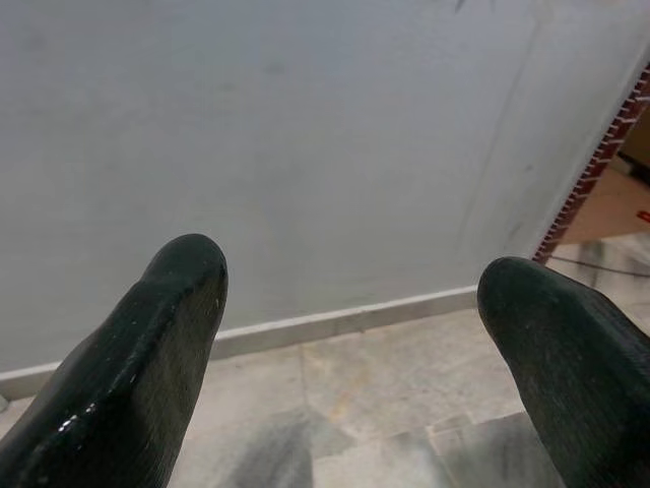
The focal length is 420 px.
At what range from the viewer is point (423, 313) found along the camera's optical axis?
3.759 feet

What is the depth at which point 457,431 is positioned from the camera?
0.927 metres

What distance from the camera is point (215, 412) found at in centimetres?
88.1

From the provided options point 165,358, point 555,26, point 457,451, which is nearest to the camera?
point 165,358

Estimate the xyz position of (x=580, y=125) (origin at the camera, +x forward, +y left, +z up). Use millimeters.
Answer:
(924, -566, 271)

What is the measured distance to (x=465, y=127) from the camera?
0.821 meters

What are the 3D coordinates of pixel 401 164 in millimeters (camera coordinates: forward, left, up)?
(819, -143, 161)

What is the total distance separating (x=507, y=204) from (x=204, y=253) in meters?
1.028

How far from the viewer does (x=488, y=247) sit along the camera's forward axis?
3.559 ft

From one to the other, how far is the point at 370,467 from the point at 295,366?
27.2cm

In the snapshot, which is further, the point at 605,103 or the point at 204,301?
the point at 605,103

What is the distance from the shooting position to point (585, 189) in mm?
1024

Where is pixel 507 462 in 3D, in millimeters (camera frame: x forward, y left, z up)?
(891, -386, -470)

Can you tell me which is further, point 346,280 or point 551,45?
point 346,280

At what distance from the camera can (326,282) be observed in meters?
0.950

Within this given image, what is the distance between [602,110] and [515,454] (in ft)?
2.590

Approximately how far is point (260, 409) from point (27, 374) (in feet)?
1.529

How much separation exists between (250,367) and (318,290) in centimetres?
24.2

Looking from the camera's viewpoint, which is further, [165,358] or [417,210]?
[417,210]

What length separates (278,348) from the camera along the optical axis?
3.327 ft

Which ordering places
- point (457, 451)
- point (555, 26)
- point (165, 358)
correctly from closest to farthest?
point (165, 358)
point (555, 26)
point (457, 451)

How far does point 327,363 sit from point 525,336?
95.9cm

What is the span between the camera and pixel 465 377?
40.59 inches
